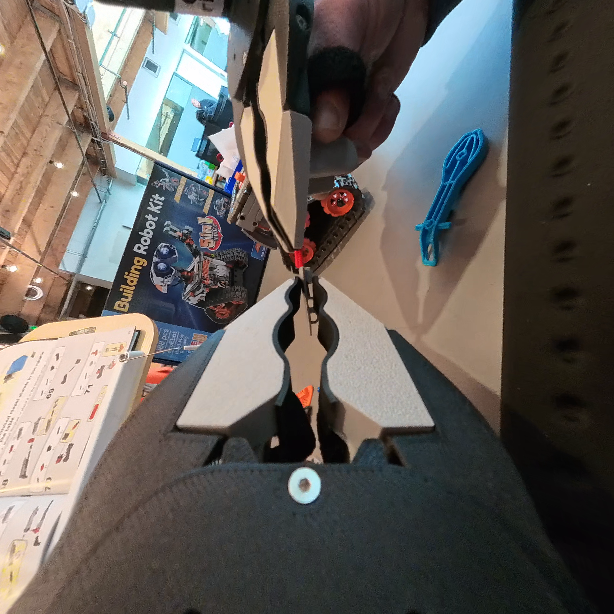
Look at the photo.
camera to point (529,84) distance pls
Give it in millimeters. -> 145 mm.
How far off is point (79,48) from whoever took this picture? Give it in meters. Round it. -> 3.89 m.
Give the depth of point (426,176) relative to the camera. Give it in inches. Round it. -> 9 in.
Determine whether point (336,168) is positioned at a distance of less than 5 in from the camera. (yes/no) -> No.
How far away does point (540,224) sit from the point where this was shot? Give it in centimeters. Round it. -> 12 cm.
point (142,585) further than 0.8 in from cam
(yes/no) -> Yes.
